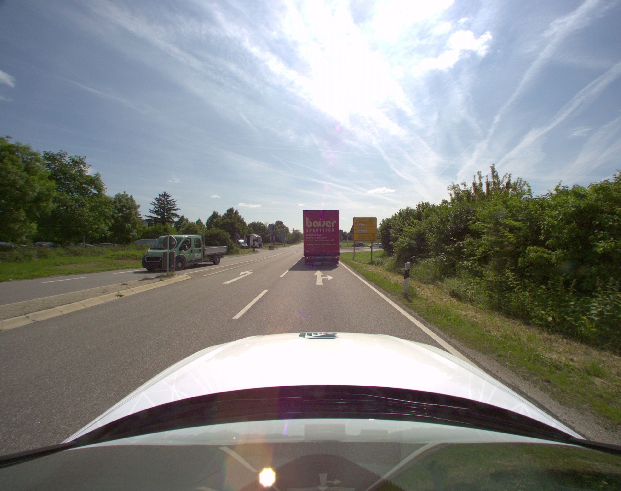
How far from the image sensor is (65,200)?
1953 cm

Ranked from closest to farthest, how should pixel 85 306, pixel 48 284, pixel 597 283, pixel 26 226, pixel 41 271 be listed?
pixel 597 283 → pixel 85 306 → pixel 48 284 → pixel 41 271 → pixel 26 226

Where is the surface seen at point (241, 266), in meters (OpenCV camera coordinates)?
(-4.99, 1.53, 15.75)

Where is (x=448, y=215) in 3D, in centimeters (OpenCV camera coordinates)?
(817, -171, 1416)

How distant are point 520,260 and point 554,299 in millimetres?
1087

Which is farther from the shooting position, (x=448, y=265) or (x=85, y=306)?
(x=448, y=265)

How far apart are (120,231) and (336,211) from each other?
30.6 metres

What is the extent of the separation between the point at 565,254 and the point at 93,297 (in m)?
11.7

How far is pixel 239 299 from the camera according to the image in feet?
21.0

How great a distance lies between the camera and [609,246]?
450cm

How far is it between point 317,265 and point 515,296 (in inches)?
461

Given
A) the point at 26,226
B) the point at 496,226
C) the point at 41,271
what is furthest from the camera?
the point at 26,226

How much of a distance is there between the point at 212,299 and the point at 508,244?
885 centimetres

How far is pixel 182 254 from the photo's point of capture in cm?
1389

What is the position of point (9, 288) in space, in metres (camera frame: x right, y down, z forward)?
(-10.89, 1.57, 8.28)

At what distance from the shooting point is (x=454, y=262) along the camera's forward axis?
1029 cm

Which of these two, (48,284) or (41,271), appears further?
(41,271)

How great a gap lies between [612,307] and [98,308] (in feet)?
34.9

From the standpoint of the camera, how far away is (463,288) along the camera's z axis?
7.99 metres

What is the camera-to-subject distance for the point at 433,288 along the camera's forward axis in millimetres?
9500

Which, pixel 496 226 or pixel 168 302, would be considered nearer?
pixel 168 302

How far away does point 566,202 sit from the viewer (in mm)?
5794

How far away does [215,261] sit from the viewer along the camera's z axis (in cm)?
1819
